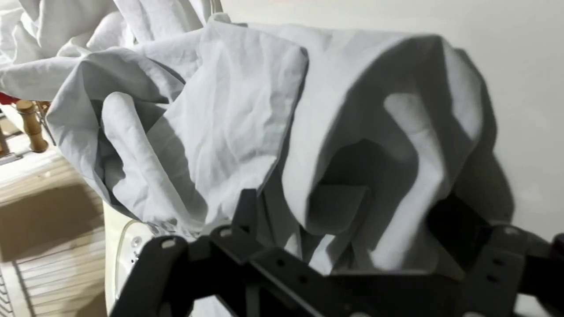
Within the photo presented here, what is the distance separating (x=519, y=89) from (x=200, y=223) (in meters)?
0.163

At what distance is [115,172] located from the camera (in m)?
0.251

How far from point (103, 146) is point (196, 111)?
0.106 meters

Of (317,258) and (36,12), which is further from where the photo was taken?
(36,12)

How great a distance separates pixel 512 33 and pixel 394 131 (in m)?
0.054

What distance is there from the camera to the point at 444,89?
13.0cm

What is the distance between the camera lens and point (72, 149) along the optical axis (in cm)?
24.6

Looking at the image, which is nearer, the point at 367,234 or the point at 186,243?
the point at 186,243

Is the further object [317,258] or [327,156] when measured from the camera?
[317,258]

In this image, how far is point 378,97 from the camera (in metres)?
0.124

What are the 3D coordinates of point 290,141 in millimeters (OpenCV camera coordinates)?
(3, -9, 158)

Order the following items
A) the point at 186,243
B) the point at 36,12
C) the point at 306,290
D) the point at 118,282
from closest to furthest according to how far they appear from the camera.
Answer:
the point at 306,290 → the point at 186,243 → the point at 36,12 → the point at 118,282

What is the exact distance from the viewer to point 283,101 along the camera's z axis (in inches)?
6.12

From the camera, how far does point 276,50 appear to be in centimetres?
15.5

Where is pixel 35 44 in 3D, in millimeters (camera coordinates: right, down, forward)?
(-245, -114, 318)

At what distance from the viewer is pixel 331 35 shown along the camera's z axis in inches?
5.57

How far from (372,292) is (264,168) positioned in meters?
0.095

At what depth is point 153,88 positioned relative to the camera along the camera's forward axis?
10.53 inches

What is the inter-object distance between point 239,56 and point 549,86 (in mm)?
136

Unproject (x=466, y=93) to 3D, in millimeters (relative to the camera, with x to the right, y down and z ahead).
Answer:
(72, -26, 128)

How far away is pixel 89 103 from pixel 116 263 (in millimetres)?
357

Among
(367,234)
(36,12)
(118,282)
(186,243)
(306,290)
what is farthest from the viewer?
(118,282)

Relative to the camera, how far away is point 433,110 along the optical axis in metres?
0.131
